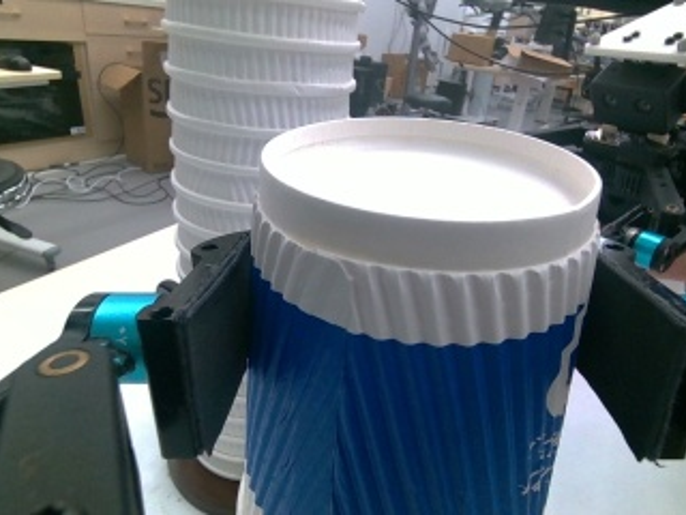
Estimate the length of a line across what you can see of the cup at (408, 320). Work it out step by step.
Real size ≈ 5.5 cm
Endpoints: (256, 313), (579, 328)
Size in the image = √((579 − 256)² + (328 − 313)²) = 323 px
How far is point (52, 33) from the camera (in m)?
2.21
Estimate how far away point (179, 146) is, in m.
0.19
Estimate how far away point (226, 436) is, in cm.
24.2
